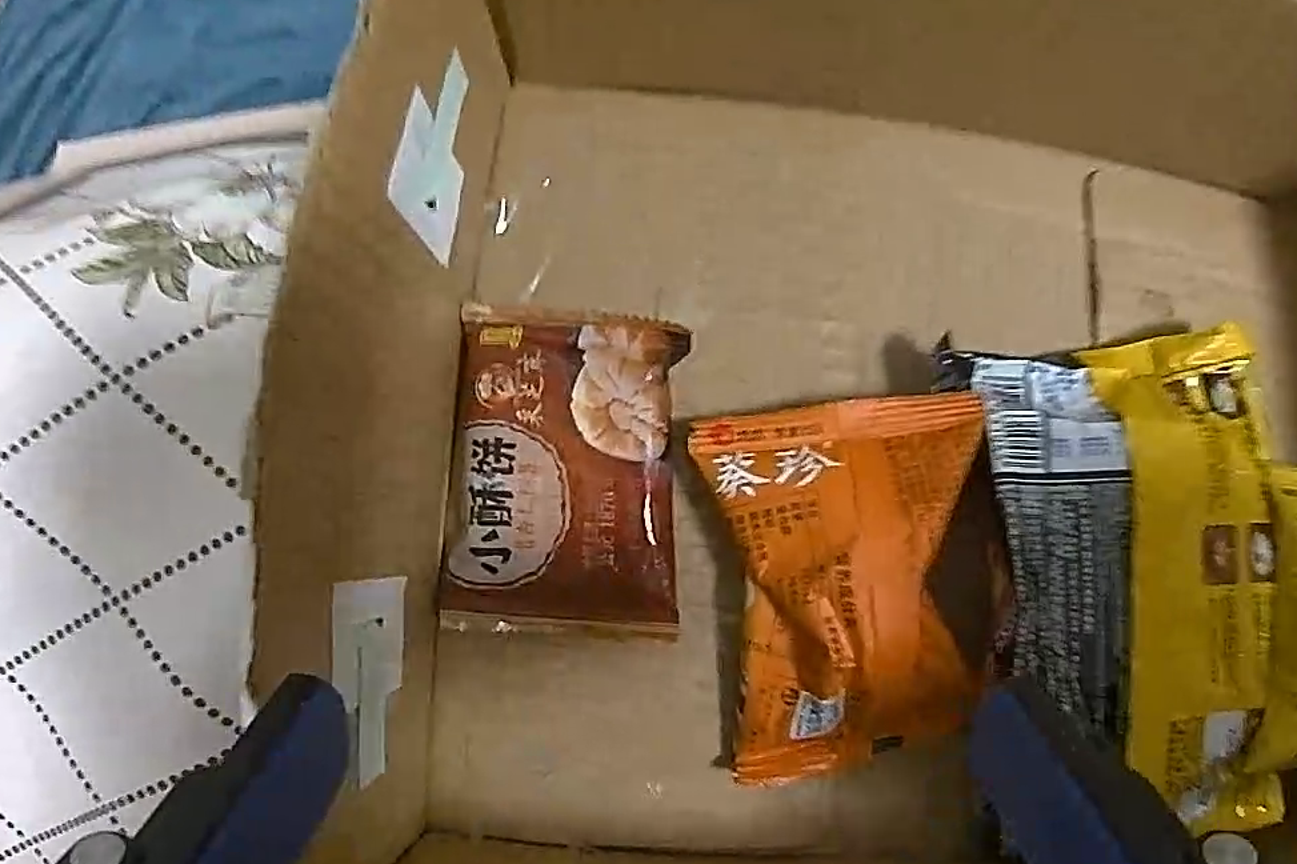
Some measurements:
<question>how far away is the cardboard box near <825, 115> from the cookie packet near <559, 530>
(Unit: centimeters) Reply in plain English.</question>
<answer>It's about 15.4 cm.</answer>
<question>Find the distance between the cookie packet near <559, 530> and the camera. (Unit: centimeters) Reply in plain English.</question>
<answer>21.6 cm, roughly.</answer>
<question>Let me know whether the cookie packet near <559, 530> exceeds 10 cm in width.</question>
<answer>no</answer>
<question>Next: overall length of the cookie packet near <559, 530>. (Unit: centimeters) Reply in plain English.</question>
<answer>around 8.6 cm</answer>
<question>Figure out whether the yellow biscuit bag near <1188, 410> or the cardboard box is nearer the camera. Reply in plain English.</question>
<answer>The yellow biscuit bag is in front.</answer>
